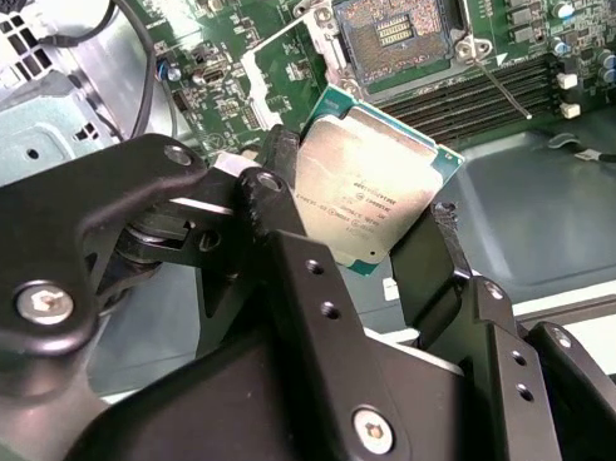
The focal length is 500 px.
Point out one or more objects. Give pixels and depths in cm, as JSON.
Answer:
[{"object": "cpu", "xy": [364, 187], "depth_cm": 14.5}, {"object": "thin locking lever", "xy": [508, 97], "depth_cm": 30.2}]

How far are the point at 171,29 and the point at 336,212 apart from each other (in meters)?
0.201

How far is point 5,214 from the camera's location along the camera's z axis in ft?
0.241

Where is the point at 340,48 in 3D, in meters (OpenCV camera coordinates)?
(0.019, -0.107, 0.286)

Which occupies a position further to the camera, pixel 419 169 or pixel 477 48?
pixel 477 48

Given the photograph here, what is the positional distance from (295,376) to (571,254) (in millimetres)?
207

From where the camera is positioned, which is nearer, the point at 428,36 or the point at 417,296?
the point at 417,296

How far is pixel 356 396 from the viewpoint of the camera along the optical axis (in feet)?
0.220

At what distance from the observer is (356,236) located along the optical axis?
154 millimetres

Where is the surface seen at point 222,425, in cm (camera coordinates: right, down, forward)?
(-1.1, 2.4, 6.2)

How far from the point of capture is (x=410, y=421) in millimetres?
76

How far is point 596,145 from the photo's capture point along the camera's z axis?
0.285m

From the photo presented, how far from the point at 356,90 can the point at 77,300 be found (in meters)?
0.260

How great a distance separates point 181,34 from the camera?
291mm

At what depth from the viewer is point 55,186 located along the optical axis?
83 mm

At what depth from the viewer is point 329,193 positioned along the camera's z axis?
147 millimetres

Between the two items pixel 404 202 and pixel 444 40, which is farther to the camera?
pixel 444 40

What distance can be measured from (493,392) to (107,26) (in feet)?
1.011
